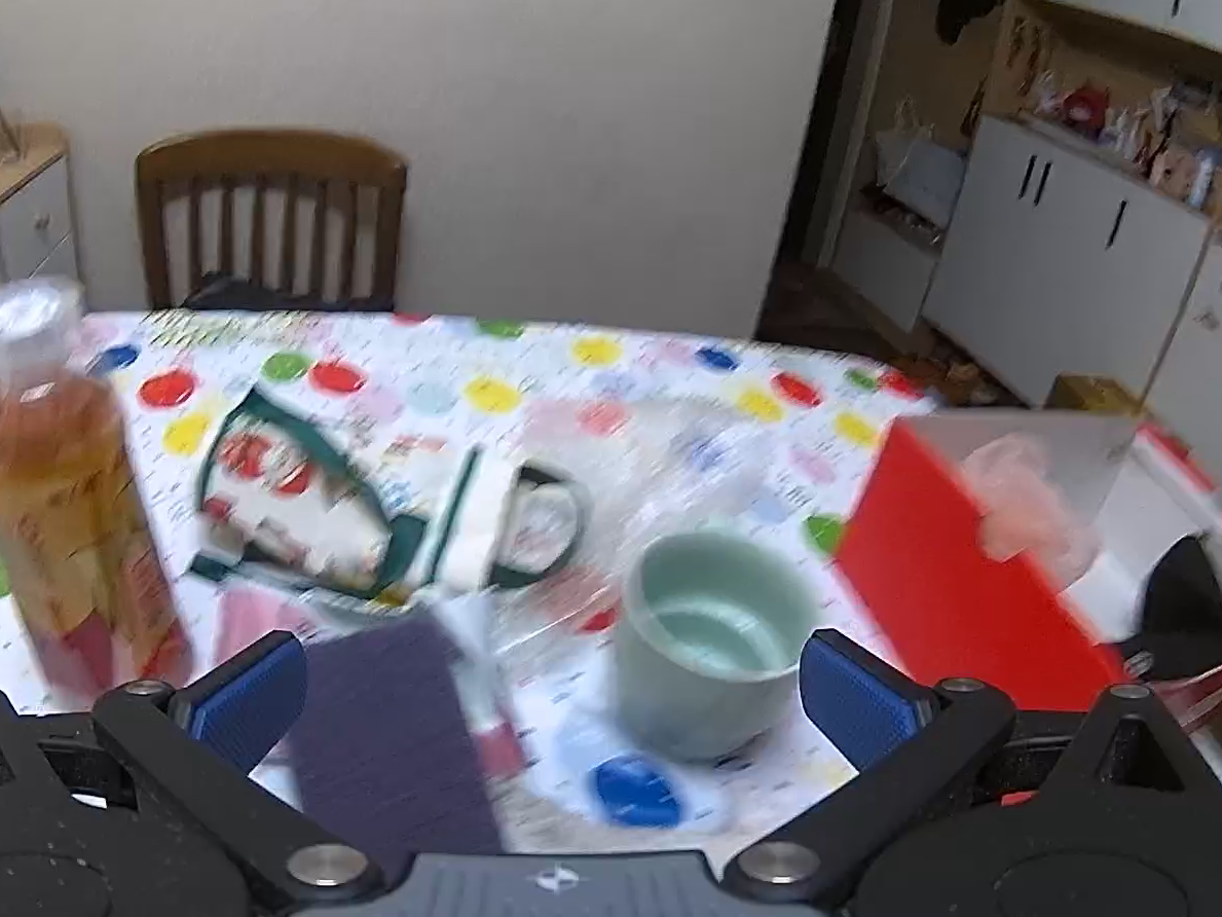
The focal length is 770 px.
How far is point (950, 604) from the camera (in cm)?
34.8
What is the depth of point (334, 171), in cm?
108.3
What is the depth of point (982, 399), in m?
2.37
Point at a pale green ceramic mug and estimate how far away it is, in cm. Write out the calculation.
Position in the image: (718, 615)
Endpoints: (671, 756), (741, 538)
Apparent span = √((741 − 671)² + (756 − 538)²) = 229 px
Physical span ≈ 10.3 cm
Depth = focal length × physical span / apparent span = 770 × 10.3 / 229 = 34.6 cm
